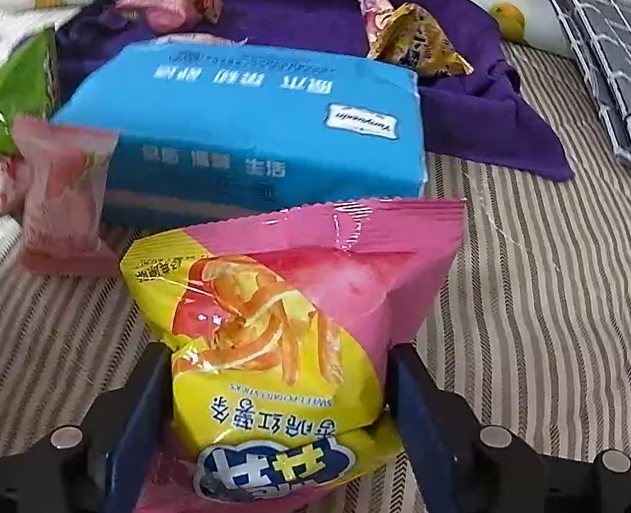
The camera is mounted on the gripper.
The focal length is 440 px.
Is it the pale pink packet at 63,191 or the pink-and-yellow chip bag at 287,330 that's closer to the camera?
Between the pale pink packet at 63,191 and the pink-and-yellow chip bag at 287,330, the one closer to the camera is the pink-and-yellow chip bag.
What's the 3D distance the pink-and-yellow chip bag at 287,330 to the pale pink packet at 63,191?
The actual distance between the pink-and-yellow chip bag at 287,330 and the pale pink packet at 63,191 is close to 0.114 m.
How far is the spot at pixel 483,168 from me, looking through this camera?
Relative to the camera, the spot at pixel 483,168 sits at a depth of 0.241 m.
